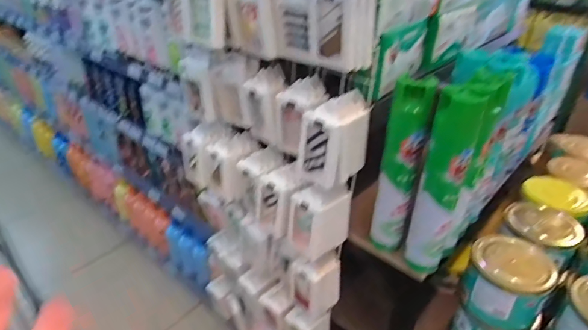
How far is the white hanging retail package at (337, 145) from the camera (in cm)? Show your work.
Endpoints: (339, 95), (328, 188)
True span ≈ 16.1 cm
Span in pixels = √((339 − 328)² + (188 − 95)²) = 94 px
Focal length ≈ 390 px
Depth = focal length × true span / span in pixels = 390 × 16.1 / 94 = 66.8 cm
